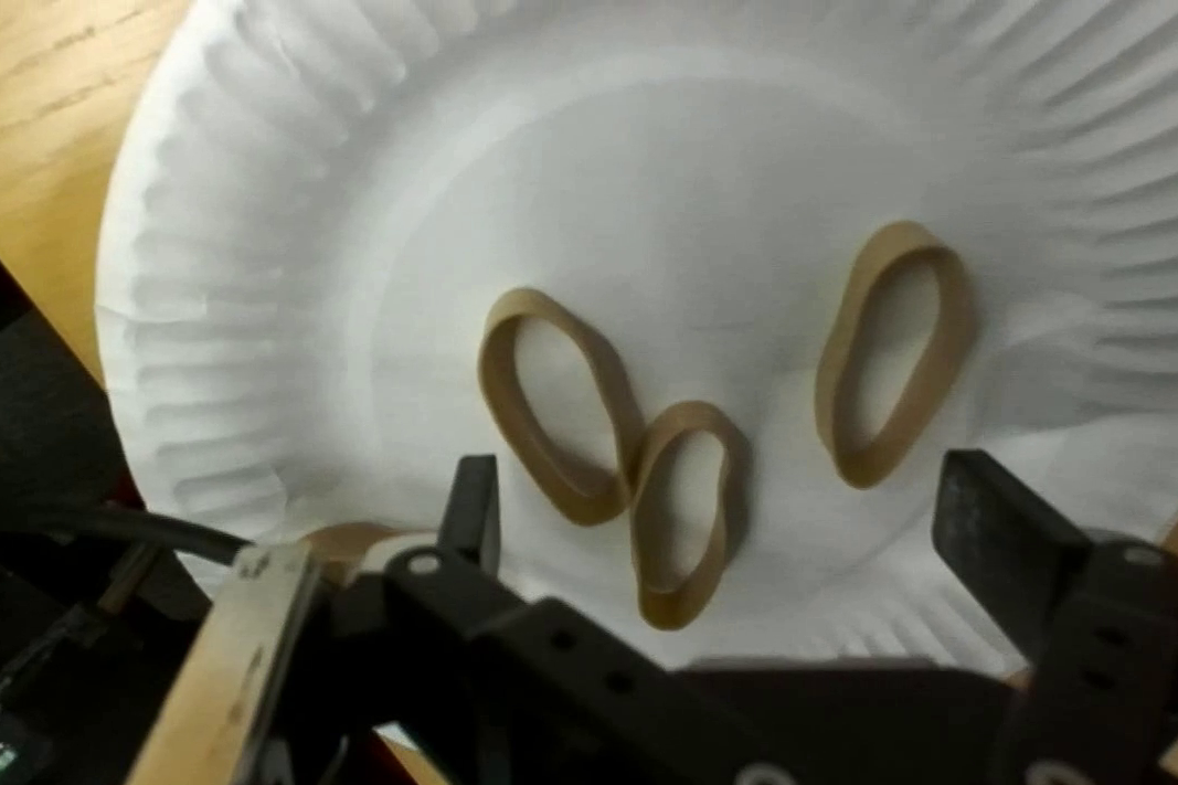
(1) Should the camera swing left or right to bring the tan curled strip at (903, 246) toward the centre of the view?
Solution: right
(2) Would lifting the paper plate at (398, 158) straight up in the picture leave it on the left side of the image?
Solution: yes
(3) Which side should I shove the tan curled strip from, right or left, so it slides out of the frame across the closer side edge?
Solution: left
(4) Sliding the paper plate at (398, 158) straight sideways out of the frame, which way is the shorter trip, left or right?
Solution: left
